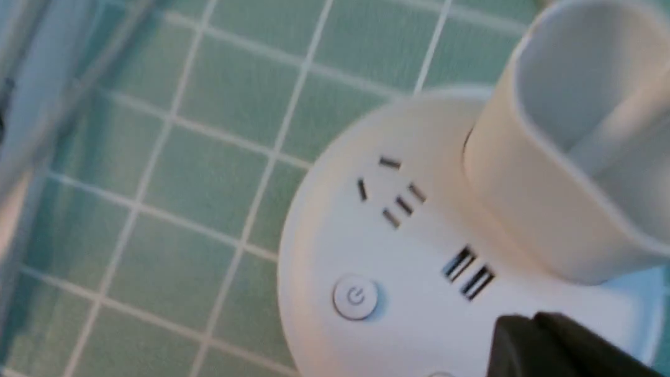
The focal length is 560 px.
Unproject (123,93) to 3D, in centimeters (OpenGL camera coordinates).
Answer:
(-8.6, 3.9, -23.2)

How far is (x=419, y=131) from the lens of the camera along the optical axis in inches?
7.57

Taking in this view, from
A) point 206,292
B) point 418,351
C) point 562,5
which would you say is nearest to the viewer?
point 562,5

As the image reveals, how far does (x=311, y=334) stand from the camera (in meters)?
0.187

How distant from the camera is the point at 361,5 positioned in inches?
9.24

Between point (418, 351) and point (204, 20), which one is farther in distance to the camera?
point (204, 20)

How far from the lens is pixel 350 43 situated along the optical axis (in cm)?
23.2

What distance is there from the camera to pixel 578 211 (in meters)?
0.143

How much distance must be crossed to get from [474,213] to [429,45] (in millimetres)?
80

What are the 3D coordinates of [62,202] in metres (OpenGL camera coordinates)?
(-0.109, -0.006, -0.225)

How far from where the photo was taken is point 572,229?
15.2cm

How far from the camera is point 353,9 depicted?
235 mm

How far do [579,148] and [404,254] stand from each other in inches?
2.42

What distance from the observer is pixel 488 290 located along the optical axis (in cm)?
18.3

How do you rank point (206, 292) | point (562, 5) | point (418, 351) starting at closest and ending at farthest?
1. point (562, 5)
2. point (418, 351)
3. point (206, 292)

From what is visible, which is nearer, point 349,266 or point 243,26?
point 349,266

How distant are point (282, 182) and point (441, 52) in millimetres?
83

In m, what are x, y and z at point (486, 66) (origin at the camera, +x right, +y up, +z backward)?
(0.060, 0.048, -0.229)

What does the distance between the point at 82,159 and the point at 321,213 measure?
0.349ft

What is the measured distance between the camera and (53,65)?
0.749 feet

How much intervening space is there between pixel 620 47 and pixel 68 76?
19.9 cm

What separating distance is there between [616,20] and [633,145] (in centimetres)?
3.4

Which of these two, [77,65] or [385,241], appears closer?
[385,241]
